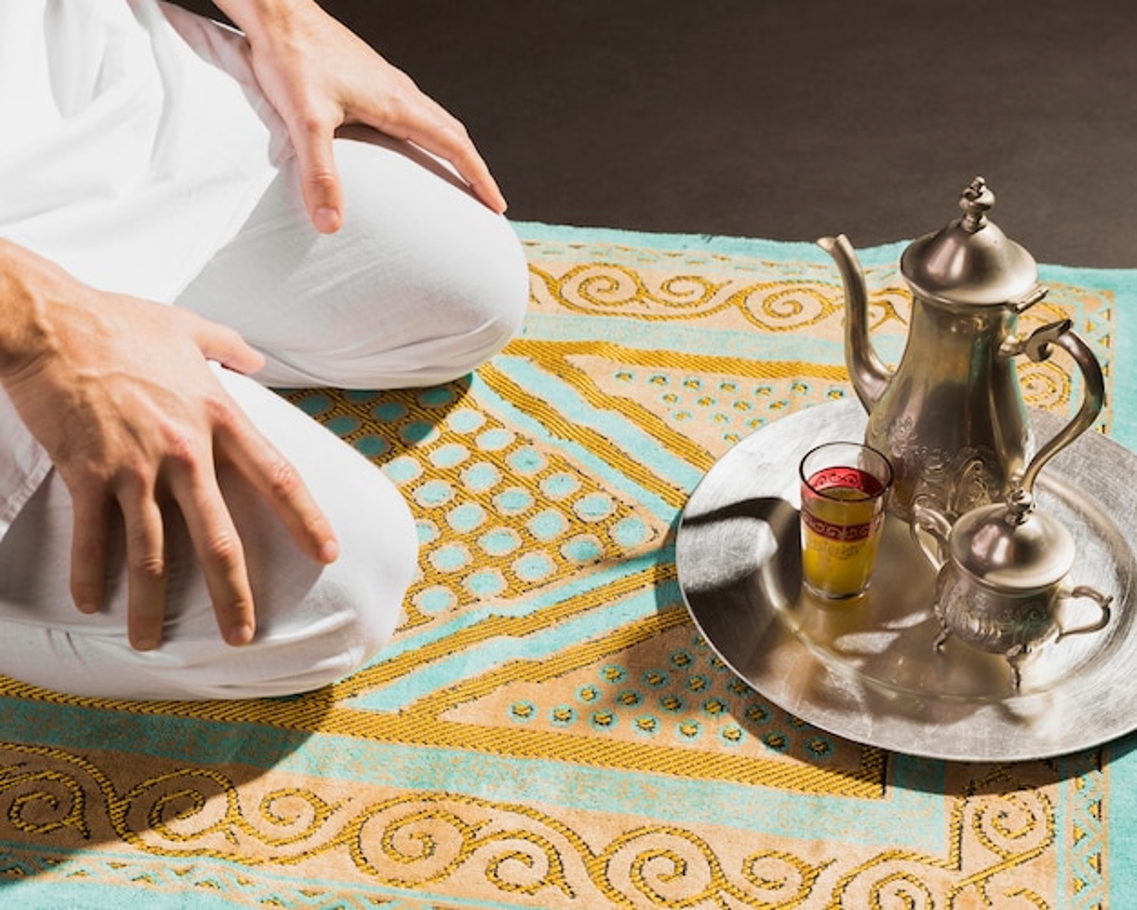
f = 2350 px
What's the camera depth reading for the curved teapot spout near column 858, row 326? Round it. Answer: 4 feet.
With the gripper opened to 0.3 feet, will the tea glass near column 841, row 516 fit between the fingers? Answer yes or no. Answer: Yes.
